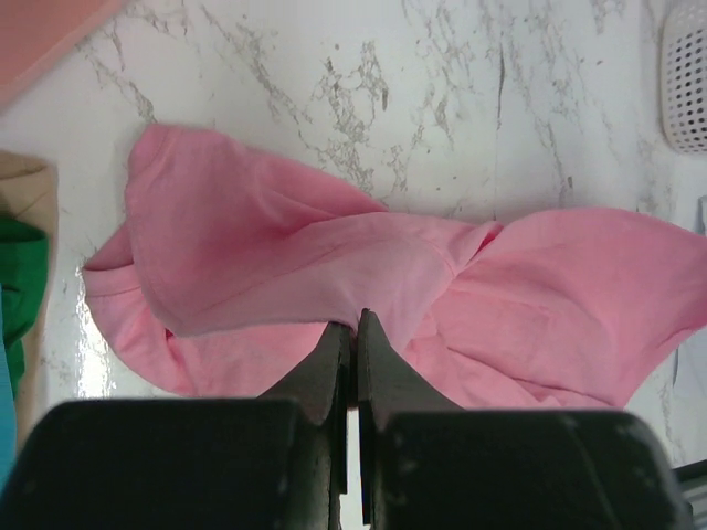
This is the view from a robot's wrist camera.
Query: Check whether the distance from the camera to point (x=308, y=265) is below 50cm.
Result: Yes
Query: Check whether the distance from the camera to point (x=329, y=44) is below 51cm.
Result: Yes
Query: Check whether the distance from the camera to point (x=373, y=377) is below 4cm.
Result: No
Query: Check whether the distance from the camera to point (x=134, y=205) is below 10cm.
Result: No
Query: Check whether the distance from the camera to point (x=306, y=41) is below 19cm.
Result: No
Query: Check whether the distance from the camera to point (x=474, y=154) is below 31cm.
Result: No
